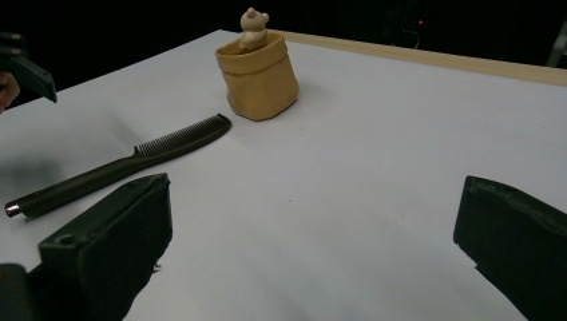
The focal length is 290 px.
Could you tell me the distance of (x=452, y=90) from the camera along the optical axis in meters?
0.318

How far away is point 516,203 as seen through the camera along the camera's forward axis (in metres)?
0.065

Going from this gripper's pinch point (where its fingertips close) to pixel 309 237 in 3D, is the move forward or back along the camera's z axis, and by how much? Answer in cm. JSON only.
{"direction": "forward", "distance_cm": 9.0}

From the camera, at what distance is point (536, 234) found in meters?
0.061

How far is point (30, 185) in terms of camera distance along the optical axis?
0.310 m

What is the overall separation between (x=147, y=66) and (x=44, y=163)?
293mm

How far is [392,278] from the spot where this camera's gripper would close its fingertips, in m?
0.101

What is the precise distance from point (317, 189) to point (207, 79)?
30.5 cm

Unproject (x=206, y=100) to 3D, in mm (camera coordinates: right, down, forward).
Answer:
(-104, -83, 397)

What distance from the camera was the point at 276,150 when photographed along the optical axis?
11.22 inches

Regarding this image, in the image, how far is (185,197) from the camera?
25.5 cm

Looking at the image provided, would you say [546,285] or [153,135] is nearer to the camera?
[546,285]

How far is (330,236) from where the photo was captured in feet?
0.655

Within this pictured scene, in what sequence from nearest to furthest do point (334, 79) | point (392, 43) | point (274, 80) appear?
point (274, 80)
point (334, 79)
point (392, 43)

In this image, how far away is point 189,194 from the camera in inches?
10.11

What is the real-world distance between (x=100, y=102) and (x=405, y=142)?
45.0 centimetres

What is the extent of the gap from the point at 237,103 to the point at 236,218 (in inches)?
5.96

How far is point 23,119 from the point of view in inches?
17.78

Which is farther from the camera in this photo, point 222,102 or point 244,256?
point 222,102

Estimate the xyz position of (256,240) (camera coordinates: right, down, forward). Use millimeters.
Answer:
(-19, 56, 208)

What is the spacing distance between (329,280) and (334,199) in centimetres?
6.5

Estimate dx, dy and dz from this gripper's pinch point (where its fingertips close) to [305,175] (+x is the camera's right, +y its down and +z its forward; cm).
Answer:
(1.1, 0.4, 13.9)

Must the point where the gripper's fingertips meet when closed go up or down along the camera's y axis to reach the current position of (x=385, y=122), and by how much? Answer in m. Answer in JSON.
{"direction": "up", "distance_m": 0.048}

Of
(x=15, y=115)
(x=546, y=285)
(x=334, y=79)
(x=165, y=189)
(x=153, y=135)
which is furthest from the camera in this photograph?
(x=15, y=115)

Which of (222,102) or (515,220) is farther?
(222,102)

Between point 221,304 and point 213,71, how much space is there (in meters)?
0.392

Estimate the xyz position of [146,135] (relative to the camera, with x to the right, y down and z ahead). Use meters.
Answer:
(-0.165, -0.031, 0.351)
